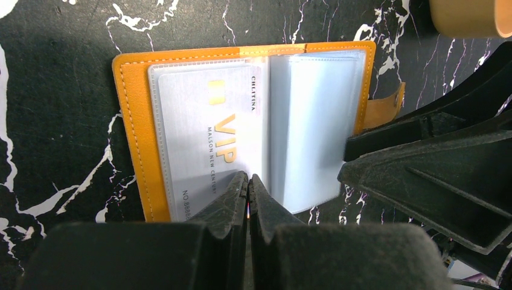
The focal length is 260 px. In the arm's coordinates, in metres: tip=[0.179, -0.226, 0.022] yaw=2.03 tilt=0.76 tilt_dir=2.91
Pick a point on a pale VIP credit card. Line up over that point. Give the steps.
Pale VIP credit card: at (210, 126)
Going straight down, the gripper lands at: (239, 173)
Gap right in the image ≈ -0.022 m
Gap up in the image ≈ 0.033 m
Image right, in the arm's axes = (cos(yaw), sin(yaw)) = (cos(2.03), sin(2.03)) = (-0.443, 0.896)
Image up, in the arm's axes = (-sin(yaw), cos(yaw)) = (-0.896, -0.443)
Move = gap right × image right + gap up × image up = -0.022 × (-0.443, 0.896) + 0.033 × (-0.896, -0.443) = (-0.020, -0.034) m
Goal = tip + move = (0.179, -0.226) + (-0.020, -0.034) = (0.159, -0.260) m
Distance to move = √((-0.020)² + (-0.034)²) = 0.039 m
Lined up before the move (within 0.02 m)? 0.039 ≥ 0.02, so no
